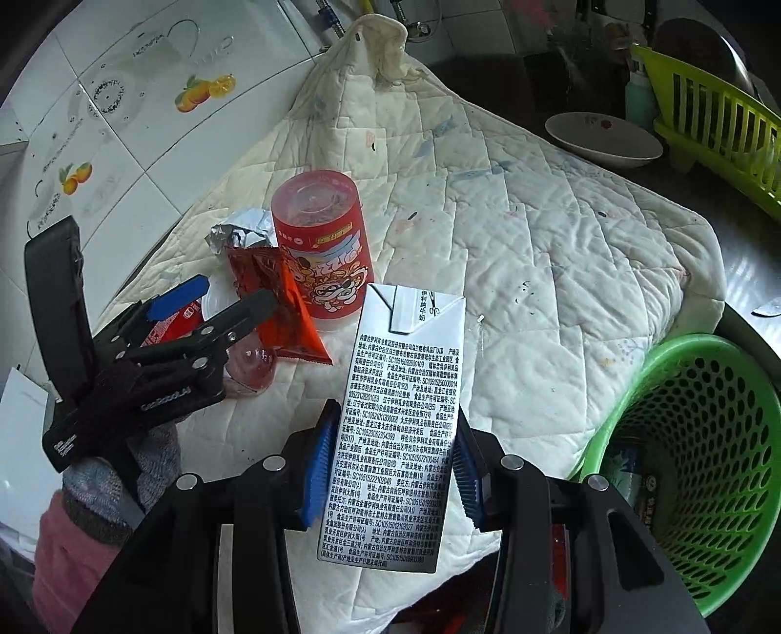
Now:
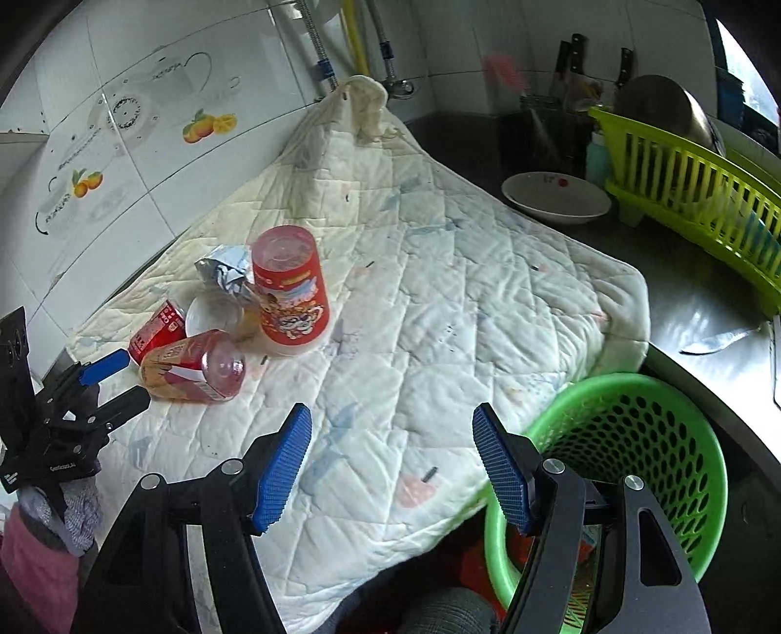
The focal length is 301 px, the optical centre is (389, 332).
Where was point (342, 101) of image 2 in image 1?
[356, 42]
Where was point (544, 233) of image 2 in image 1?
[603, 176]
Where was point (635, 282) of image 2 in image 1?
[707, 233]
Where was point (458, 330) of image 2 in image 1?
[534, 288]
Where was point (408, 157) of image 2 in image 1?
[436, 99]
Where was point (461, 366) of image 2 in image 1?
[545, 332]
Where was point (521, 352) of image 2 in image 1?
[609, 314]
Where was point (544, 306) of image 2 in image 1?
[622, 258]
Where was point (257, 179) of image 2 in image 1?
[267, 138]
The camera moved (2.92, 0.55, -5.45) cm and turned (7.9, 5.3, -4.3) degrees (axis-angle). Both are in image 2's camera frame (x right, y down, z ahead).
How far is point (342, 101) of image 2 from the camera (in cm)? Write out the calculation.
In image 1: (356, 42)
Lens distortion: too large to triangulate
Depth by eye ≈ 34.9 cm
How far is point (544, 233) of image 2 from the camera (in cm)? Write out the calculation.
In image 1: (603, 176)
Lens distortion: too large to triangulate
Depth by eye ≈ 34.6 cm
